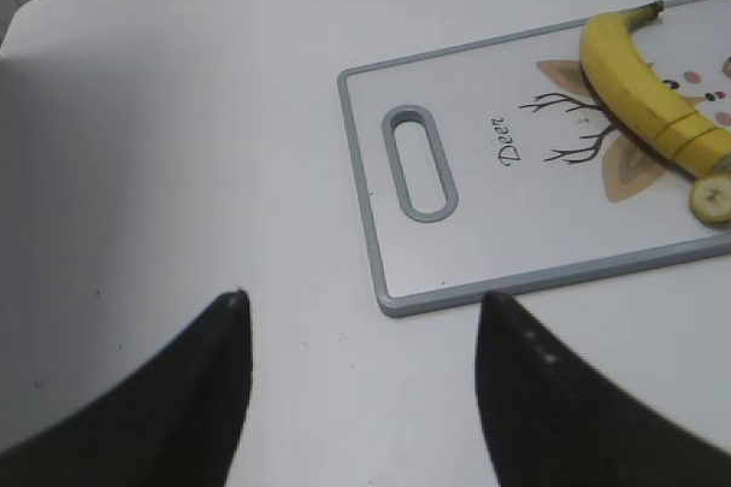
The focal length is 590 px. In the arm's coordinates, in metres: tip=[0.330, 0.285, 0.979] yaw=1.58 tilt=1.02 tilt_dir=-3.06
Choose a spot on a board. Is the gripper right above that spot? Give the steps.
Board: pixel (505, 246)
Going straight down, the gripper lands: below the image
Offset right in the image ≈ 0.068 m
Offset up in the image ≈ 0.137 m
Image right, in the arm's axes = (cos(yaw), sin(yaw)) = (cos(1.58), sin(1.58)) = (-0.009, 1.000)
Image up, in the arm's axes = (-sin(yaw), cos(yaw)) = (-1.000, -0.009)
Move = offset right × image right + offset up × image up = 0.068 × (-0.009, 1.000) + 0.137 × (-1.000, -0.009) = (-0.138, 0.067) m
Target = tip + move = (0.330, 0.285) + (-0.138, 0.067) = (0.192, 0.352) m
Distance to move = √((-0.138)² + 0.067²) = 0.153 m
Lined up (within 0.02 m)? 0.153 ≥ 0.02, so no
